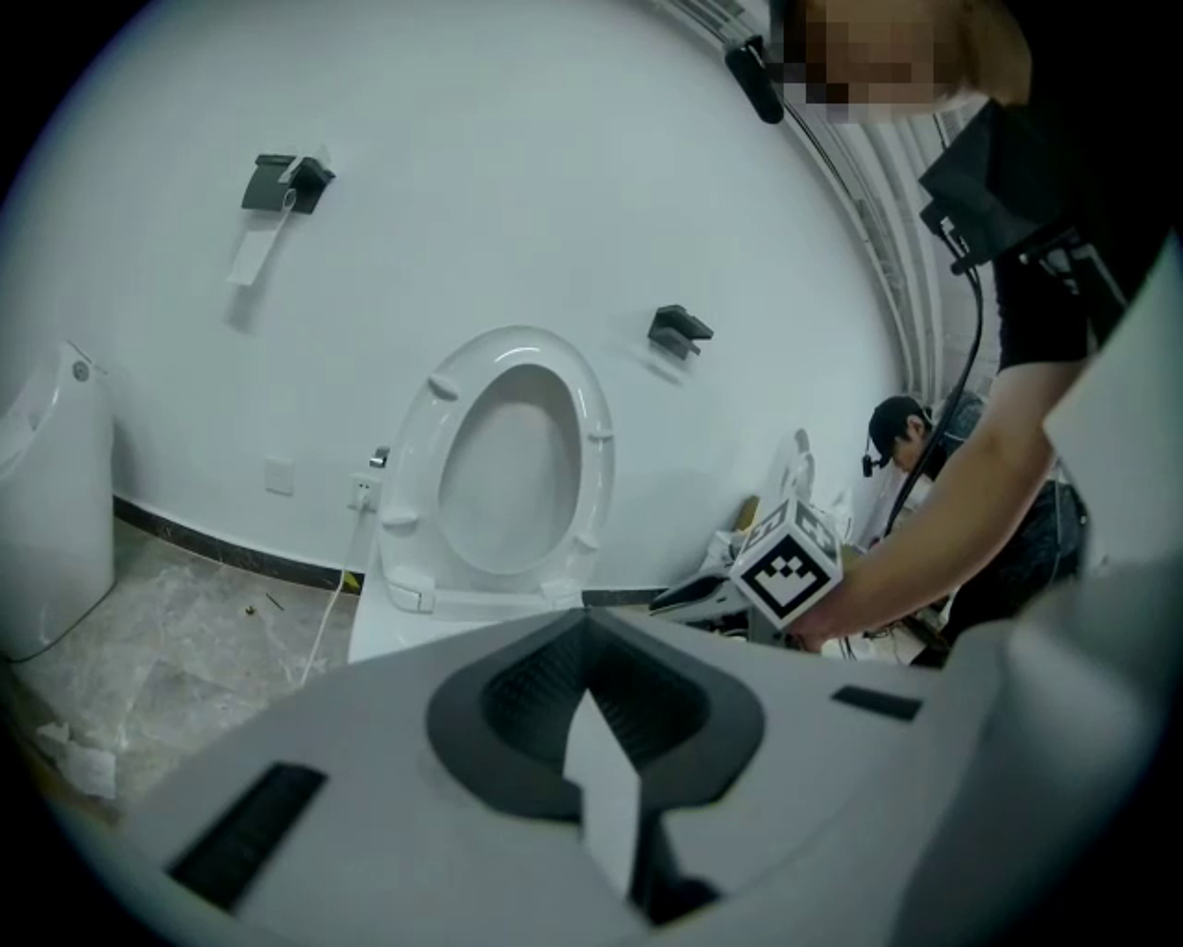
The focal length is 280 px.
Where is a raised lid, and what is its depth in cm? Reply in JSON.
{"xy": [514, 463], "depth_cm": 45.5}
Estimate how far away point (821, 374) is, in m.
1.283
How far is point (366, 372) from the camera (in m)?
0.533
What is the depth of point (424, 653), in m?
0.067
